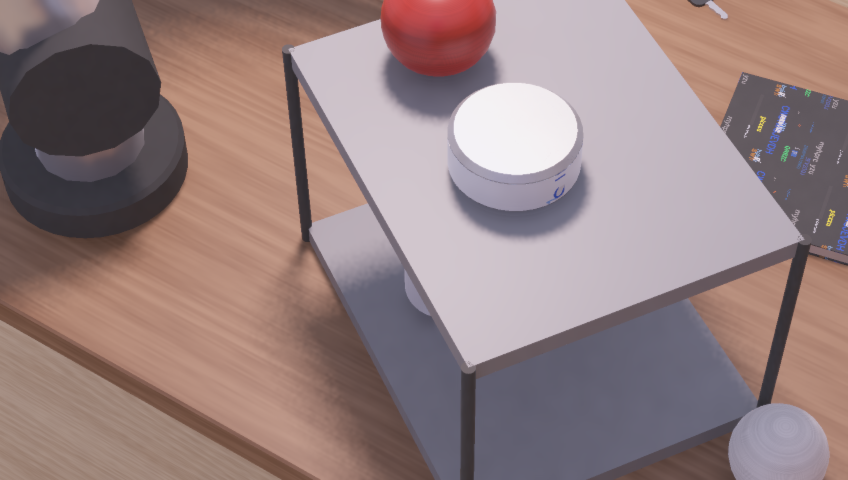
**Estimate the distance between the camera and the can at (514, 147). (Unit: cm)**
110 cm

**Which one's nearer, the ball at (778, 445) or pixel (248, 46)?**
the ball at (778, 445)

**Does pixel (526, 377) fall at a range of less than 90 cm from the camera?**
nope

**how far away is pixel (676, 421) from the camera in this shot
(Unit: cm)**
123 cm

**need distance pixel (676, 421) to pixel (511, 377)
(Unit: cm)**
12 cm

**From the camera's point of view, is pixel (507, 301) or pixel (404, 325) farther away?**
pixel (404, 325)

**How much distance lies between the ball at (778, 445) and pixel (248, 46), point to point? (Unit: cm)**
58 cm

